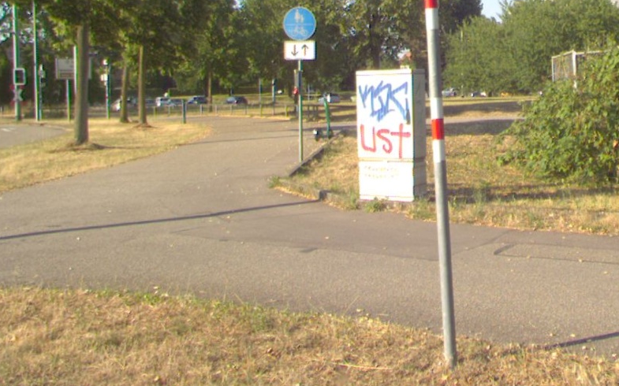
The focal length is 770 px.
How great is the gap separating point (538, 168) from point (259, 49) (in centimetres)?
3040

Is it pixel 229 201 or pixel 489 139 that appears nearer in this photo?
pixel 229 201

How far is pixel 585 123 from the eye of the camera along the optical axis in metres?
11.0

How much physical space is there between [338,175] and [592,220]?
19.2ft

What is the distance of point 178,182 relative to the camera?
13.2 meters

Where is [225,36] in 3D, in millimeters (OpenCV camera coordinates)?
(-5407, -9997, 52586)

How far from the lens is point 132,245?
8.00m

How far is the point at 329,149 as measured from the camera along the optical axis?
16.4m

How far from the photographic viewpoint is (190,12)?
30152mm

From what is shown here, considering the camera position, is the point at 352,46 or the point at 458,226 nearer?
the point at 458,226

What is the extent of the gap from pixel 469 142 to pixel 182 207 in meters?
9.66

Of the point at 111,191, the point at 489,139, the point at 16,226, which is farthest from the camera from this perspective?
the point at 489,139

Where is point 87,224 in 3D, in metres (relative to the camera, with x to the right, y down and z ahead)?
(-2.46, 0.30, 9.53)

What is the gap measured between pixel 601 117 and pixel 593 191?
149 centimetres

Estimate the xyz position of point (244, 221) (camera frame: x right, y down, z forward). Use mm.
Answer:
(-666, 291, 8851)

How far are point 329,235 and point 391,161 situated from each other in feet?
5.08

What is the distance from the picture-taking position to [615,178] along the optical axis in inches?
423

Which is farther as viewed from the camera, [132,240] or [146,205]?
[146,205]

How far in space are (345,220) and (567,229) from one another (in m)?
2.39

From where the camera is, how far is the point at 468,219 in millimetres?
7873

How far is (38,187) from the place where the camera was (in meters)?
13.4

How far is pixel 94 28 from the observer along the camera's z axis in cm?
2271

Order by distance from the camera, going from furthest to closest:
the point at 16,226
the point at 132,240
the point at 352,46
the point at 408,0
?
the point at 352,46, the point at 408,0, the point at 16,226, the point at 132,240
